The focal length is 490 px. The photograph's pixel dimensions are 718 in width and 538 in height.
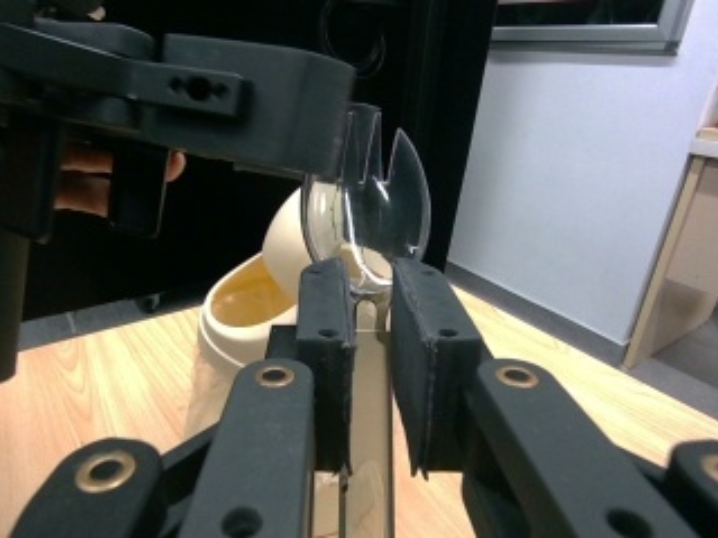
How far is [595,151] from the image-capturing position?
1.509m

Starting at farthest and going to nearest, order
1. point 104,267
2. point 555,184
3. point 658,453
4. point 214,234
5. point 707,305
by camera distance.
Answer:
point 707,305 → point 555,184 → point 214,234 → point 104,267 → point 658,453

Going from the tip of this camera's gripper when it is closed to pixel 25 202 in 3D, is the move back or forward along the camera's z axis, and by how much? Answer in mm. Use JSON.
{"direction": "forward", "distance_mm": 18}

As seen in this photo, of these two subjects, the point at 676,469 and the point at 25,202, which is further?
the point at 25,202

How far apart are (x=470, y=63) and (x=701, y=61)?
0.597m

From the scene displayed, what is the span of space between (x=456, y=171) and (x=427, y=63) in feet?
1.173

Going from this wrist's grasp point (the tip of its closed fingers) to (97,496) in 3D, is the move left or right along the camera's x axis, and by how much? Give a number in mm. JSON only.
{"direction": "left", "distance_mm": 28}

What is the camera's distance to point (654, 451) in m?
0.418

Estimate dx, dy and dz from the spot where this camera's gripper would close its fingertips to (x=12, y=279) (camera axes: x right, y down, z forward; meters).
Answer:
(-0.130, -0.003, 0.059)

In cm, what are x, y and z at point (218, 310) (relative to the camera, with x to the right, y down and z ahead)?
(-9.0, 2.7, 30.7)

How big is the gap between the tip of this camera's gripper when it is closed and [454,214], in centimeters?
164.1

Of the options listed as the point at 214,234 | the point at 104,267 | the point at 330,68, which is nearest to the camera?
the point at 330,68

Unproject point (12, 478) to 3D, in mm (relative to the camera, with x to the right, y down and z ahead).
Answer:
(-255, 154, 340)

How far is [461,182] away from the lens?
5.454 feet

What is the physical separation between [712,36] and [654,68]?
13.3 centimetres

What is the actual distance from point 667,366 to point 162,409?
1.655m

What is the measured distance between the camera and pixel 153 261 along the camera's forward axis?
54.62 inches

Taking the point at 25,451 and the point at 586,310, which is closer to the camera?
the point at 25,451

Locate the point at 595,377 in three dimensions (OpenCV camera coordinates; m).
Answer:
(0.239, 0.110, 0.509)

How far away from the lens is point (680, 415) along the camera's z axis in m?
0.463

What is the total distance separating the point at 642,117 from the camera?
1386mm

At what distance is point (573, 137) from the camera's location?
5.101 feet

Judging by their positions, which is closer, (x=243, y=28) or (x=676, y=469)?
(x=676, y=469)

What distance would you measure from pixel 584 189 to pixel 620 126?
20.9cm

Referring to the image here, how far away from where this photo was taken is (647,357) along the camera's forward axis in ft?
5.370

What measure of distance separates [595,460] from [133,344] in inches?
20.67

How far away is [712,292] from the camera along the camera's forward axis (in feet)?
4.527
